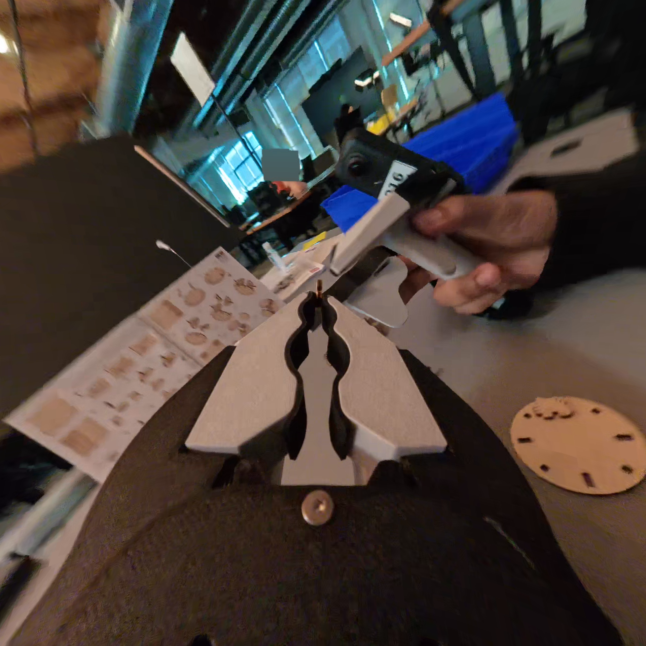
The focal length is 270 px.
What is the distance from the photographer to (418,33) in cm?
117.8

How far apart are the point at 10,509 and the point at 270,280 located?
6.590 ft

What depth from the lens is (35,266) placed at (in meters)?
0.379

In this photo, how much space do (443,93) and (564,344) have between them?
5.801 m

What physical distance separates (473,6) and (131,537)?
71.78 inches

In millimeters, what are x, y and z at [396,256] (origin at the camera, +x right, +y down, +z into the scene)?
(61, -55, 224)

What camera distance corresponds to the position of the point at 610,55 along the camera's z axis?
1202 mm

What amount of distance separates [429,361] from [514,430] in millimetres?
85

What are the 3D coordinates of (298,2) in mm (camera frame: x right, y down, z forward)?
(-366, -4755, 4017)

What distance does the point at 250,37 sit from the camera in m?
4.216

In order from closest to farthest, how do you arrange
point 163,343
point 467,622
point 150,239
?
point 467,622, point 163,343, point 150,239

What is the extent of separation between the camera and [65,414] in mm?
336

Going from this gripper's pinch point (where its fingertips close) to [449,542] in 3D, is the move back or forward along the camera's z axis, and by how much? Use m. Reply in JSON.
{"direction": "back", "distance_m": 0.107}

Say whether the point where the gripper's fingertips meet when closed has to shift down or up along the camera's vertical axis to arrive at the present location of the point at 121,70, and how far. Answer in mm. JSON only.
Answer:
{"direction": "up", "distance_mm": 2672}

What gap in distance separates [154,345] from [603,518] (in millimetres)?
461

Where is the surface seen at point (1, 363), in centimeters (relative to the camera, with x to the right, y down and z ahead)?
(-39.6, 5.0, 33.4)

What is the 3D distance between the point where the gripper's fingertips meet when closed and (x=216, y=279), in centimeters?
36.6

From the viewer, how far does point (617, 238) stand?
0.184m

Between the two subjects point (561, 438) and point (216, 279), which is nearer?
point (561, 438)

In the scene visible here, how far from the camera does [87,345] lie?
371 millimetres

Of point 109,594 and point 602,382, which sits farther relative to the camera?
point 602,382

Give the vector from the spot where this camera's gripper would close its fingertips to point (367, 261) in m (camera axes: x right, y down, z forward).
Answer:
(0.034, -0.033, 0.058)

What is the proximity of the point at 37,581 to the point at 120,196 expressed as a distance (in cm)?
53.7

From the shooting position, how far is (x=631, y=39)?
1156 mm

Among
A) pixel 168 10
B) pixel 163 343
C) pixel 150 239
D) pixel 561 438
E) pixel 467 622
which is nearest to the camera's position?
pixel 467 622

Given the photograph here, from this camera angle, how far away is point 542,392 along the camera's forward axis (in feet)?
0.560
